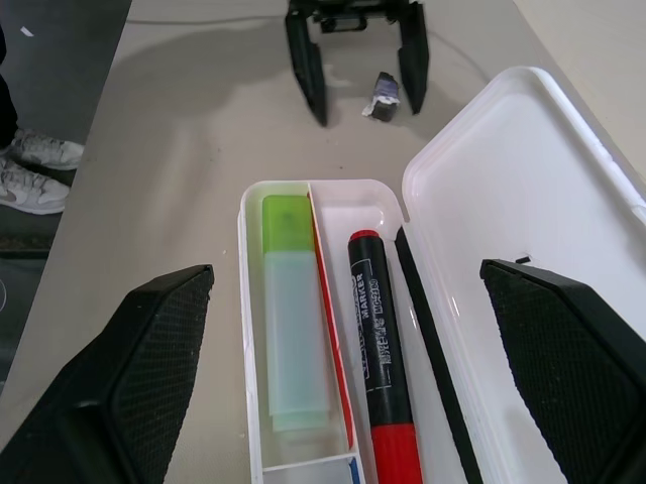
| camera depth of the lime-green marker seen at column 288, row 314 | 18.9 centimeters |
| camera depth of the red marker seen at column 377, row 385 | 17.3 centimeters |
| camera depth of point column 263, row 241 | 20.9 centimeters |
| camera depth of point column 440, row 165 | 21.9 centimeters |
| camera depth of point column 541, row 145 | 16.7 centimeters |
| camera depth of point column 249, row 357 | 18.2 centimeters |
